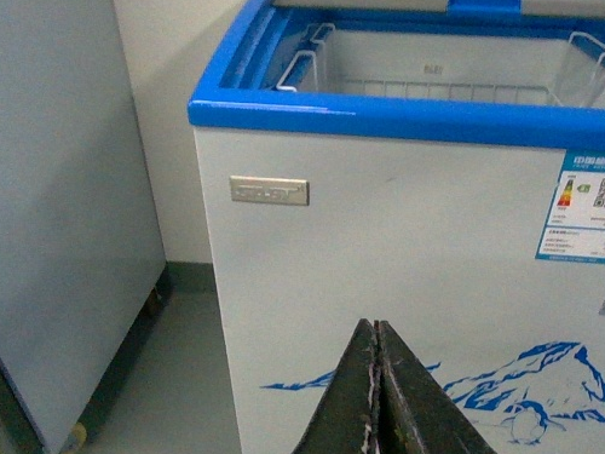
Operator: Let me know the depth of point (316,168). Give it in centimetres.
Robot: 42
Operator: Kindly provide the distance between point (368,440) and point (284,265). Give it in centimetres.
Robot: 41
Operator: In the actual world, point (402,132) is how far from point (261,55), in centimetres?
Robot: 20
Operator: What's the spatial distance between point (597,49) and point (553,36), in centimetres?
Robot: 12
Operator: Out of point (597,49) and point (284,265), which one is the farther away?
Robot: point (597,49)
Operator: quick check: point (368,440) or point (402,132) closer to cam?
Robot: point (368,440)
